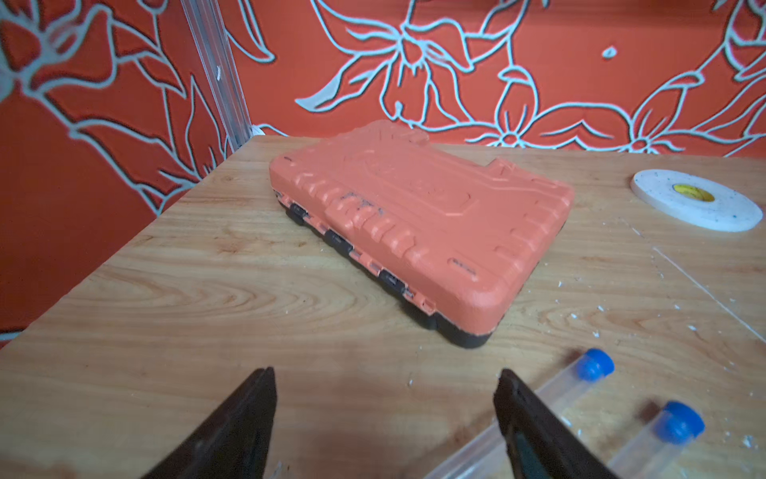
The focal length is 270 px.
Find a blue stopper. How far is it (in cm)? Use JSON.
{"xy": [594, 365], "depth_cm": 17.0}
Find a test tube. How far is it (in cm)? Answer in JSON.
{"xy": [477, 461], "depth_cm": 14.5}
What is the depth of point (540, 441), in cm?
7.0
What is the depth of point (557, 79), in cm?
44.3
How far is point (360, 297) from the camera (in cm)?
22.6
